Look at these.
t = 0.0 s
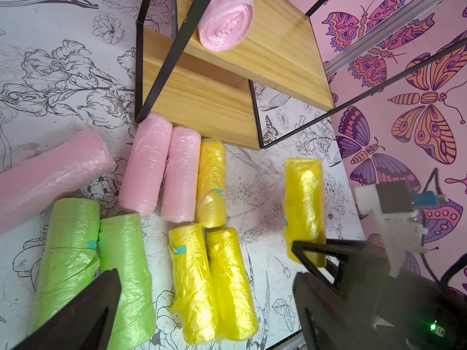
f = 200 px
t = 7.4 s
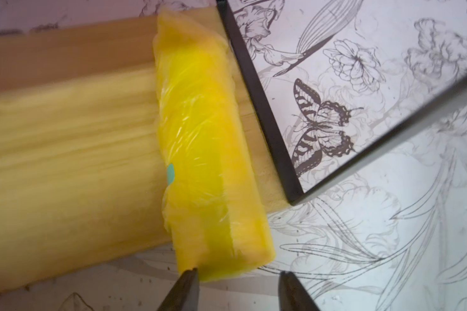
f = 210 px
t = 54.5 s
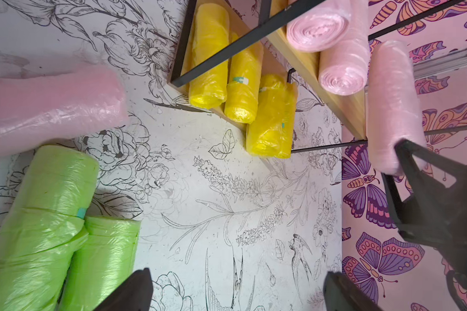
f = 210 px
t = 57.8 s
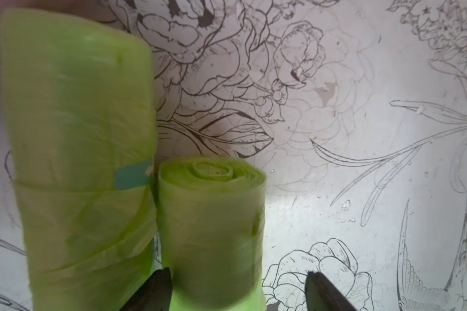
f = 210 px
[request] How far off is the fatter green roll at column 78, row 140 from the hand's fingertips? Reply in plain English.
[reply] Distance from the fingertips to the fatter green roll at column 78, row 140: 8.2 centimeters.
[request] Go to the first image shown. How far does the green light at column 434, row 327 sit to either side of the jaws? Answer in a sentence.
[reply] The sideways correction needed to align the end effector with the green light at column 434, row 327 is 19.9 centimeters to the right.
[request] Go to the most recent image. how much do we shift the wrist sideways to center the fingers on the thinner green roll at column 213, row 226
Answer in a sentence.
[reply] Laterally, the thinner green roll at column 213, row 226 lies away from the gripper tips by 1.1 centimeters to the left.
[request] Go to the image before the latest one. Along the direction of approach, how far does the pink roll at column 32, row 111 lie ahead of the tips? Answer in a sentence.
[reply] The remaining forward travel before the fingers are even with the pink roll at column 32, row 111 is 10.6 centimeters.
